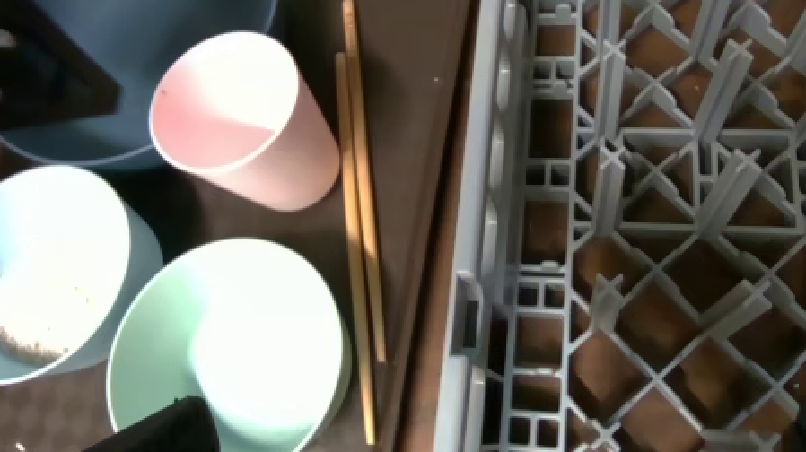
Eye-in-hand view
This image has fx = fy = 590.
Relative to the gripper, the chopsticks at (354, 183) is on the left.
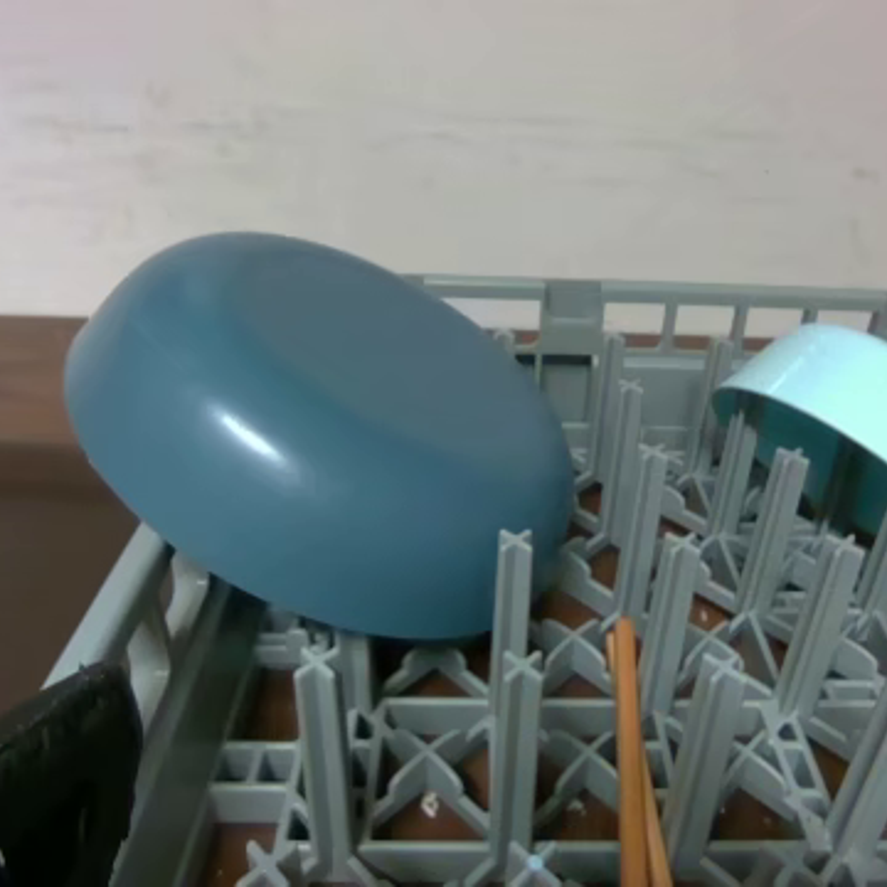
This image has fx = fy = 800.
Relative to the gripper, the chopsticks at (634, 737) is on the right.
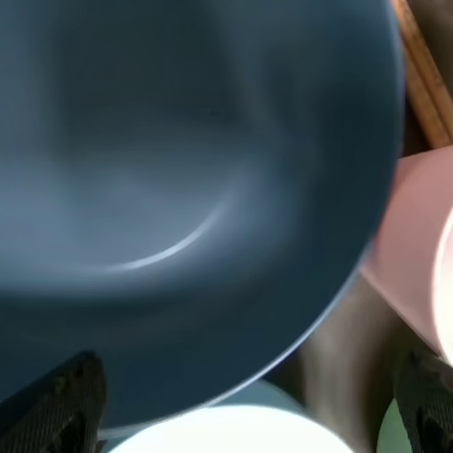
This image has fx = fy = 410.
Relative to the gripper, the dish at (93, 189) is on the left.
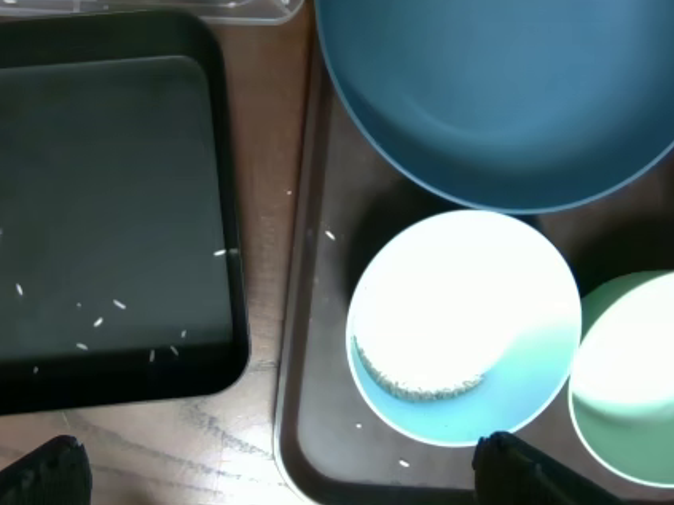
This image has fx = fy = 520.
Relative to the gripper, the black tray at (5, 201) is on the left.
